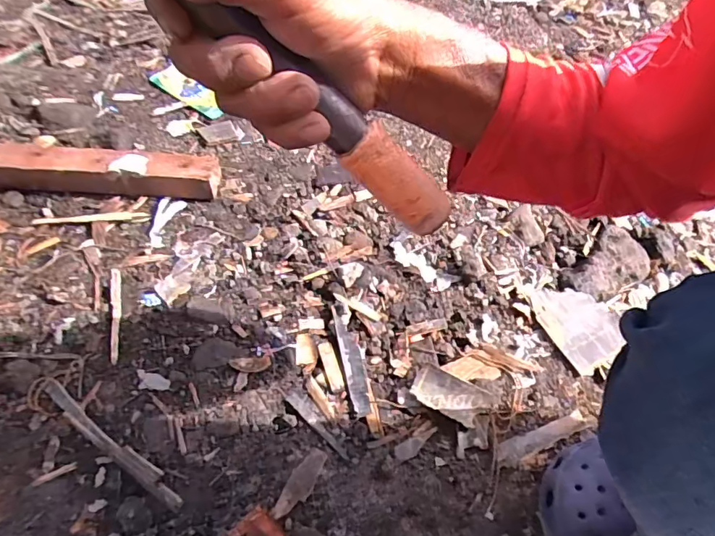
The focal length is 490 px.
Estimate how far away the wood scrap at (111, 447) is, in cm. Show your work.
Edge pixels: (44, 386), (182, 504)
Physical size ≈ 16.3 cm
Size in pixels = √((182 - 44)² + (504 - 386)²) = 182 px
Depth = focal length × physical size / size in pixels = 490 × 16.3 / 182 = 43.9 cm
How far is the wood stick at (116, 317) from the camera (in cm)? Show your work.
Edge pixels: (115, 268), (116, 364)
Physical size ≈ 10.4 cm
Size in pixels = √((116 - 115)² + (364 - 268)²) = 96 px
Depth = focal length × physical size / size in pixels = 490 × 10.4 / 96 = 53.1 cm
